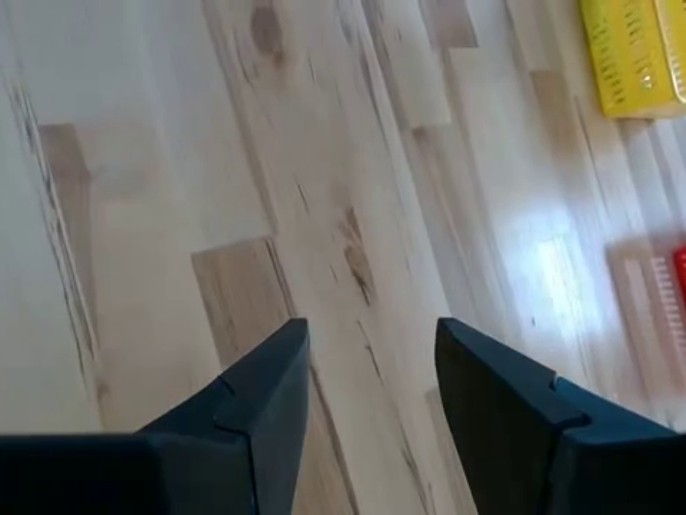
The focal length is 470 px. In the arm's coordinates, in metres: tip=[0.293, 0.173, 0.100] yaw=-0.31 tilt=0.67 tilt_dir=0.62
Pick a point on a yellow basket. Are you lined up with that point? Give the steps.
Yellow basket: at (662, 42)
Going straight down, the gripper lands at: (252, 334)
Offset right in the image ≈ 0.266 m
Offset up in the image ≈ 0.198 m
Image right, in the arm's axes = (cos(yaw), sin(yaw)) = (cos(-0.31), sin(-0.31)) = (0.952, -0.305)
Image up, in the arm's axes = (-sin(yaw), cos(yaw)) = (0.305, 0.952)
Move = offset right · image right + offset up · image up = 0.266 · (0.952, -0.305) + 0.198 · (0.305, 0.952) = (0.314, 0.107) m
Goal = tip + move = (0.293, 0.173) + (0.314, 0.107) = (0.607, 0.280) m
Distance to move = √(0.314² + 0.107²) = 0.332 m
Lined up (within 0.02 m)? 0.332 ≥ 0.02, so no
